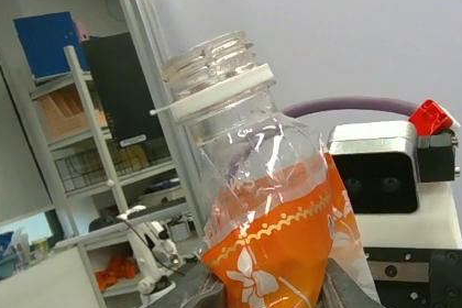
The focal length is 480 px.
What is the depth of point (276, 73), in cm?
69.2
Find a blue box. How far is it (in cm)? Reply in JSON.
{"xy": [48, 43], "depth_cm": 288.3}
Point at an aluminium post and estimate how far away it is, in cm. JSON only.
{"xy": [146, 39], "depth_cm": 73.1}
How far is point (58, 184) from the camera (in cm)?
319.1
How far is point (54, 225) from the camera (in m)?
3.153
